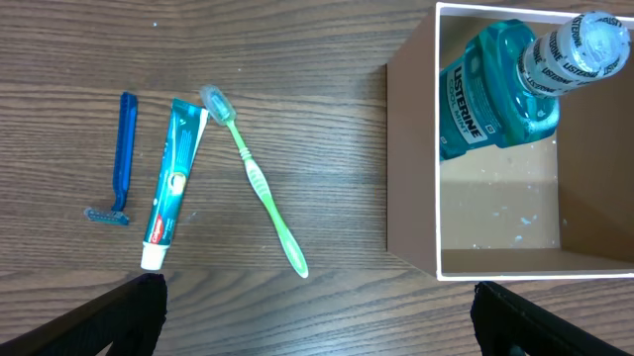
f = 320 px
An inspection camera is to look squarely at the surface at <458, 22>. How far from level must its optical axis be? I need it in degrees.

1

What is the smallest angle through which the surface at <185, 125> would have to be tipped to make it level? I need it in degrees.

34

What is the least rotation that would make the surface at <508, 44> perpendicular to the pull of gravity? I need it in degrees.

25

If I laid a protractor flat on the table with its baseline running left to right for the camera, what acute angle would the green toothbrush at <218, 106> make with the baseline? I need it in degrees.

62

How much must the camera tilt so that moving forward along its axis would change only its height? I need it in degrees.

8

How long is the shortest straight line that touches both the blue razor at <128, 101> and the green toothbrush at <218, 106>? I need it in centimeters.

6

